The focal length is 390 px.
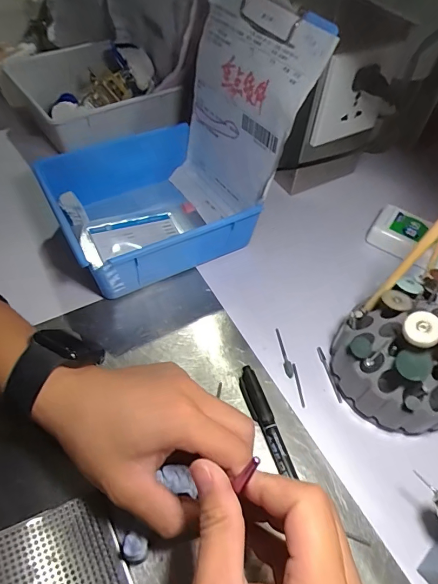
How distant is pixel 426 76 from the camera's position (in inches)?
17.15

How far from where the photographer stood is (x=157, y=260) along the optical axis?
1.106 ft

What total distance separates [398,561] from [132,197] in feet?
1.306

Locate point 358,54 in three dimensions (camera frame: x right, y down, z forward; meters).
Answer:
(0.120, -0.203, 0.334)

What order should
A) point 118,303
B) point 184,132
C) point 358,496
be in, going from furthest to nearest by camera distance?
point 184,132 → point 118,303 → point 358,496

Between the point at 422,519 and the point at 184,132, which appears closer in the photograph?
the point at 422,519

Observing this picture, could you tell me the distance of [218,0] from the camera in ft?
1.087

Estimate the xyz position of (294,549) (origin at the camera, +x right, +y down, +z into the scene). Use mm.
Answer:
(32, 108, 164)

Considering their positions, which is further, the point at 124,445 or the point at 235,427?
the point at 235,427

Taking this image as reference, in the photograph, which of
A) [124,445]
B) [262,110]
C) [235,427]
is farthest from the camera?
[262,110]

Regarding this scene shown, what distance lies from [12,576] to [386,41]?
0.477m

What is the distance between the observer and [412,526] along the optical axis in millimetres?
266

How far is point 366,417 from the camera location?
0.988 feet

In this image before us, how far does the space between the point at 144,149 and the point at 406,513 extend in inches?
15.41

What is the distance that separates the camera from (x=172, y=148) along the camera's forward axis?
1.387 ft

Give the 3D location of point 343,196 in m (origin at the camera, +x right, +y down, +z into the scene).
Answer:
(0.154, -0.119, 0.485)

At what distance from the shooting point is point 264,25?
30.1 cm

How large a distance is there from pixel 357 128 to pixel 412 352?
0.854ft

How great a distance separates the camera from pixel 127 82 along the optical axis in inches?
18.63

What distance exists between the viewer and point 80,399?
0.236 m

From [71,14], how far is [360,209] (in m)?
0.532

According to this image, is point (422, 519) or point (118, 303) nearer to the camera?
point (422, 519)

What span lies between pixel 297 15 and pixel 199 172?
183mm
